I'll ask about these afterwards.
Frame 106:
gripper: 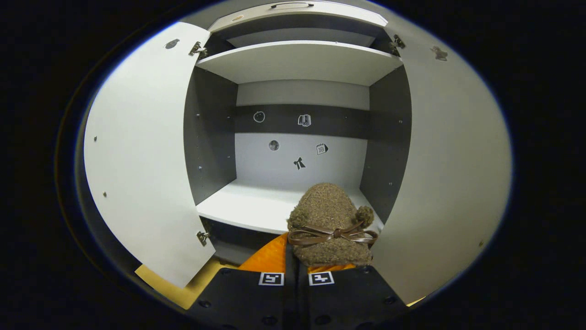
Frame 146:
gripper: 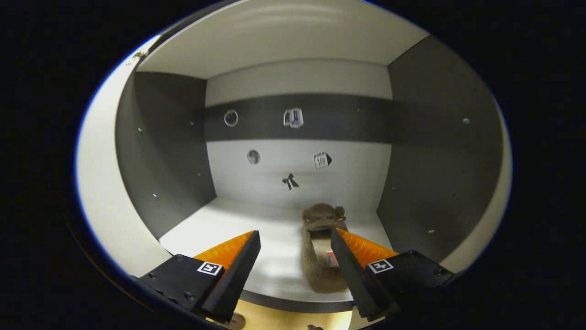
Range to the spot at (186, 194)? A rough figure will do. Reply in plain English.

That's 30cm.

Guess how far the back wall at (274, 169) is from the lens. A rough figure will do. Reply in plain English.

The camera is 35cm from the back wall at (274, 169).

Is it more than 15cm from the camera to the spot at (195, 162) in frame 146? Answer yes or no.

Yes.

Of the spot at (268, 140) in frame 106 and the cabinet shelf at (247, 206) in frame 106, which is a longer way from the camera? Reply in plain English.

The spot at (268, 140) in frame 106.

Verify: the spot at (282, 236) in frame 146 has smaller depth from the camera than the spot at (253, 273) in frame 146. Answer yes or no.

No.

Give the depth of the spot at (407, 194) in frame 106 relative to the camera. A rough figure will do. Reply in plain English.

19cm from the camera.

